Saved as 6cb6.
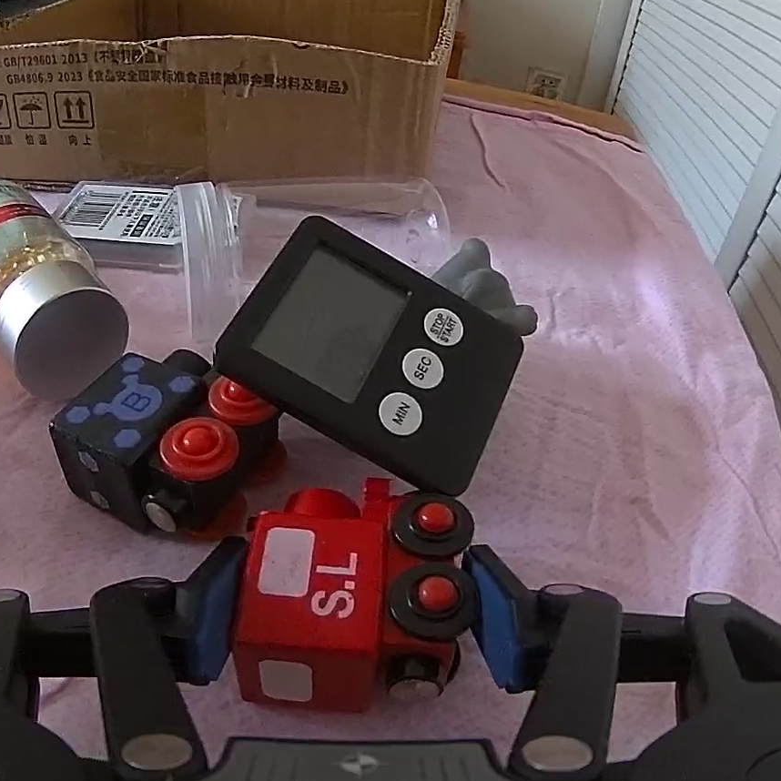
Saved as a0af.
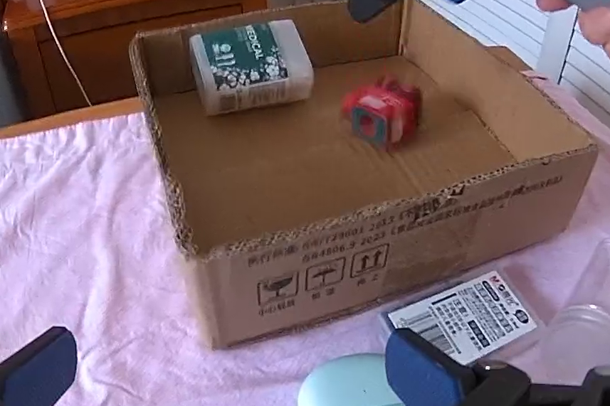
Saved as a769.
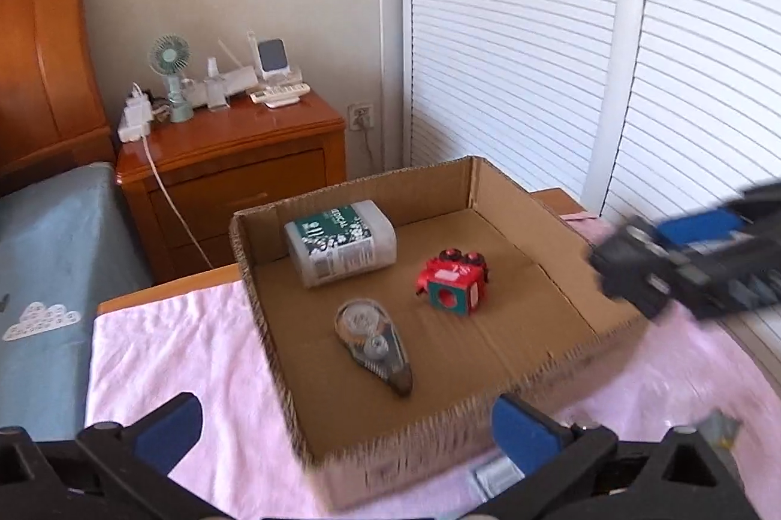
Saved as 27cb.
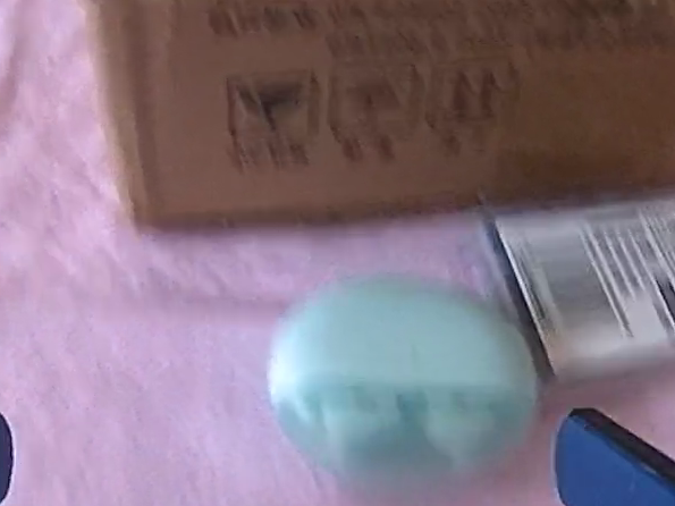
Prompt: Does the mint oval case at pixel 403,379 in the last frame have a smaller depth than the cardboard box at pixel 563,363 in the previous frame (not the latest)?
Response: Yes

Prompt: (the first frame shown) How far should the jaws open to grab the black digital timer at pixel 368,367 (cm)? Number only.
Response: 7

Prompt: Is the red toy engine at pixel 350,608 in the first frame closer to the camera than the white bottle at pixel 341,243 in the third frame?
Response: Yes

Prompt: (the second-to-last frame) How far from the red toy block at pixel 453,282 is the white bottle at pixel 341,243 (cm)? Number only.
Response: 10

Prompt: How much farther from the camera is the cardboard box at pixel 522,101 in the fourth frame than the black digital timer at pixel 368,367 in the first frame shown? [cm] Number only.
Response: 4

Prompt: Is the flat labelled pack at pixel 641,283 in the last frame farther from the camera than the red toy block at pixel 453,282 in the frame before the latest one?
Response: No

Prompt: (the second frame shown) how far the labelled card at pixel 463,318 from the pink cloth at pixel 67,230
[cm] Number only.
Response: 25

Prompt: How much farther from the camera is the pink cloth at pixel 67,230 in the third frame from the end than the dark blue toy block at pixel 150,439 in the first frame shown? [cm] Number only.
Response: 18

